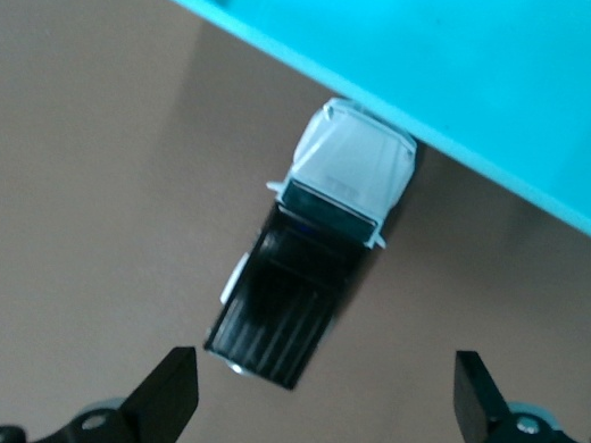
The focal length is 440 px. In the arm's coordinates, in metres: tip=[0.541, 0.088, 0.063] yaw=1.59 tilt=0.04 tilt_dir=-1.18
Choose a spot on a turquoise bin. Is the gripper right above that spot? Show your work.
Turquoise bin: pixel (549, 55)
Going straight down, the gripper lands at: (334, 334)
Offset right in the picture ≈ 0.104 m
Offset up in the picture ≈ 0.121 m
Picture right, in the arm's axes = (cos(yaw), sin(yaw)) = (cos(1.59), sin(1.59)) = (-0.019, 1.000)
Picture up, in the arm's axes = (-sin(yaw), cos(yaw)) = (-1.000, -0.019)
Move = offset right × picture right + offset up × picture up = 0.104 × (-0.019, 1.000) + 0.121 × (-1.000, -0.019) = (-0.123, 0.102) m
New position = tip + move = (0.541, 0.088) + (-0.123, 0.102) = (0.418, 0.190) m
Distance to move = √((-0.123)² + 0.102²) = 0.160 m
Lined up (within 0.02 m)? 0.160 ≥ 0.02, so no
